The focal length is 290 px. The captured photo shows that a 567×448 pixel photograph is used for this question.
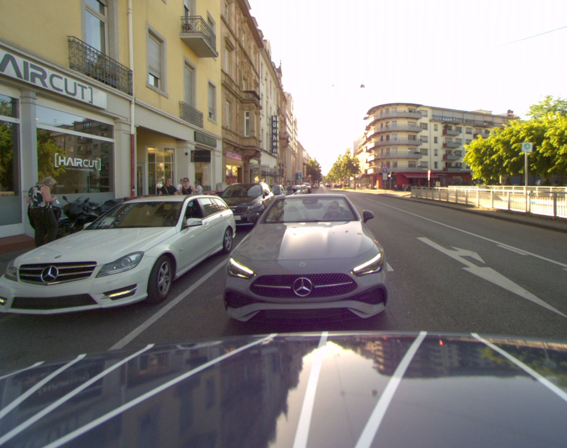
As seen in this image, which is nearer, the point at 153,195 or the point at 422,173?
the point at 153,195

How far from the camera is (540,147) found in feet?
72.8

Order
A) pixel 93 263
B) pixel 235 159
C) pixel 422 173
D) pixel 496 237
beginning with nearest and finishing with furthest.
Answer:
1. pixel 93 263
2. pixel 496 237
3. pixel 235 159
4. pixel 422 173

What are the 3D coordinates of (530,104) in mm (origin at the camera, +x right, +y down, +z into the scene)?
(36773, -17496, 36557)

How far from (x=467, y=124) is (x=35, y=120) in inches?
2955

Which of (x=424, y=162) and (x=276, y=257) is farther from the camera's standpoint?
(x=424, y=162)

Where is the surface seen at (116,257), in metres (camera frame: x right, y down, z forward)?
(-2.08, 0.39, 4.16)

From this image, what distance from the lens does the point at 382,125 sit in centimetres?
5865

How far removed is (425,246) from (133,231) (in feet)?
21.6

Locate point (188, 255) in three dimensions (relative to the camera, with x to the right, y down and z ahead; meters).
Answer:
(-1.51, 0.48, 5.17)

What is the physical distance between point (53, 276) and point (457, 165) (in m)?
72.1

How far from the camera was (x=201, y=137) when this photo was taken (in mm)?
16103

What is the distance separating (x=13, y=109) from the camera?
23.6ft

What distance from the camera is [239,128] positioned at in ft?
76.4

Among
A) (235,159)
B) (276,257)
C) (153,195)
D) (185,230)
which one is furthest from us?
(235,159)

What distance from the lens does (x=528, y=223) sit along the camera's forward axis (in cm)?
1005

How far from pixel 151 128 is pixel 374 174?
61238mm

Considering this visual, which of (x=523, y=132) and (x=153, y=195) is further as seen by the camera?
(x=523, y=132)

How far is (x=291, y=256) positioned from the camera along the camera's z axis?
10.8ft

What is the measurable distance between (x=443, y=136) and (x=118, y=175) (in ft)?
218

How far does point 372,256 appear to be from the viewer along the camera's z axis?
3409 millimetres

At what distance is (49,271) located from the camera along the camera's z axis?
3.88 meters

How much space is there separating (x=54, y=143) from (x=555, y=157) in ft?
110
